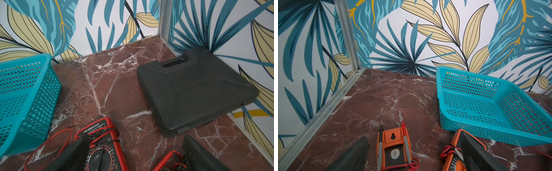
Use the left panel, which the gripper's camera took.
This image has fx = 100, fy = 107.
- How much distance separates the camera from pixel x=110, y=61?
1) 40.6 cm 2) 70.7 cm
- 1)
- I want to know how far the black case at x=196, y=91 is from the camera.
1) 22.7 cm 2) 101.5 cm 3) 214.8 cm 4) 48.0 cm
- 1)
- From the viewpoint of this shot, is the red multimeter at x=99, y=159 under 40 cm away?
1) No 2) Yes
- 2)
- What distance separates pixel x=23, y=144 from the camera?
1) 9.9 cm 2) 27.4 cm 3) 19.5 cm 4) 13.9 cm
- 3)
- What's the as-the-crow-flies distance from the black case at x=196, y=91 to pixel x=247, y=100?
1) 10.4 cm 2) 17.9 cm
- 1)
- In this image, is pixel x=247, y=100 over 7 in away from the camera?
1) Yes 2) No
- 1)
